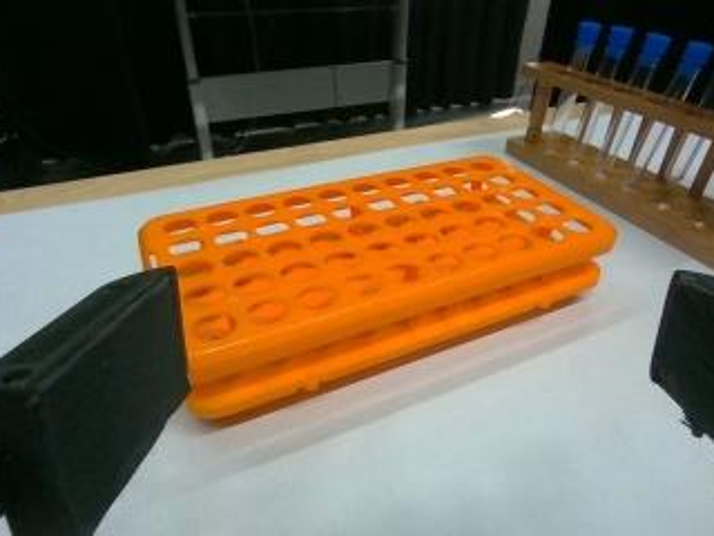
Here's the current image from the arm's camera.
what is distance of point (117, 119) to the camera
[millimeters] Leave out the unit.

1572

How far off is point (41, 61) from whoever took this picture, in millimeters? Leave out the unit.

1589

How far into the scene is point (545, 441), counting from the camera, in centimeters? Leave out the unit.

21.1

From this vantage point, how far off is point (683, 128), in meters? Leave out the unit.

0.319

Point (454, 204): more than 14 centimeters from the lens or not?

Yep.

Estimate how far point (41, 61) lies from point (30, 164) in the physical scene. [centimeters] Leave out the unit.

34.2

